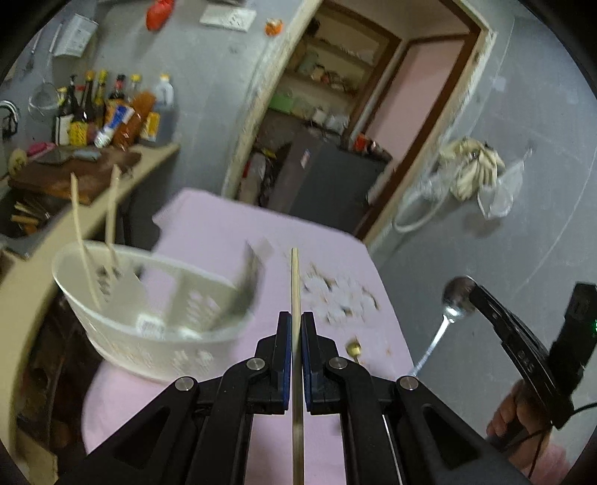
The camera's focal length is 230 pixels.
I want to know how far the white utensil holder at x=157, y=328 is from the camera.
Approximately 8.9 in.
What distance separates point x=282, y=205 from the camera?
Point x=282, y=205 sits about 57.0 in away.
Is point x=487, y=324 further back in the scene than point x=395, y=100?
no
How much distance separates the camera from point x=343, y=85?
I'd say 61.5 in.
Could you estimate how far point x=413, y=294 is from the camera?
Looks like 35.5 in.
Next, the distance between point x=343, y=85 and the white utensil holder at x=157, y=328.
The distance is about 85.9 in.
